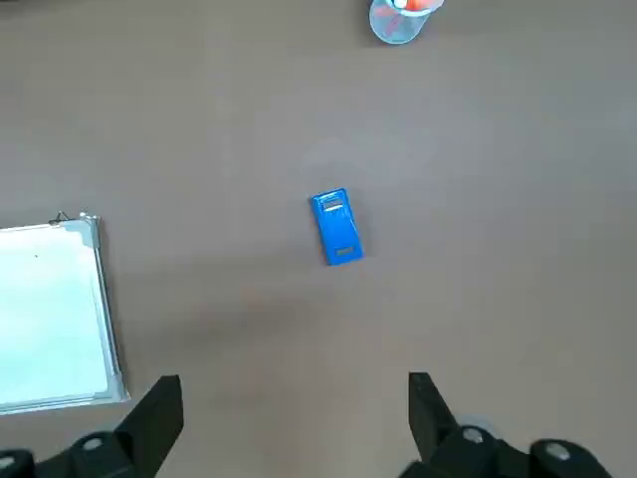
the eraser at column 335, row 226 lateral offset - Right by 0.03 metres.
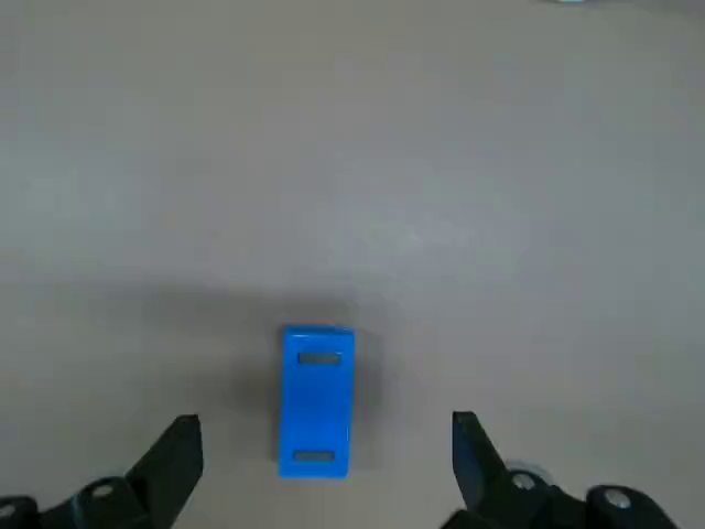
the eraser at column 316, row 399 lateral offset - Left by 0.02 metres.
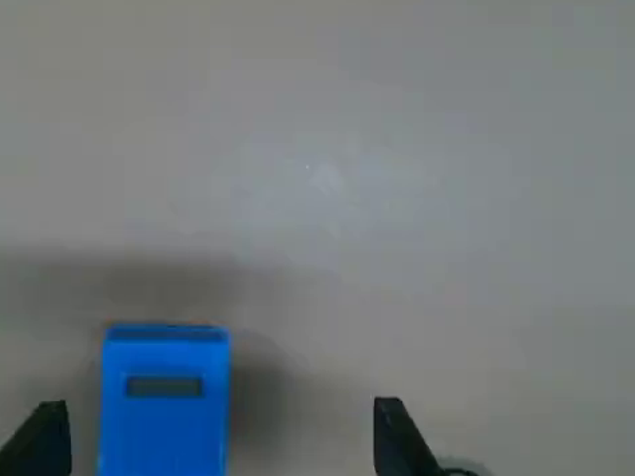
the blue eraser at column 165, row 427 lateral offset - Left by 0.03 metres.
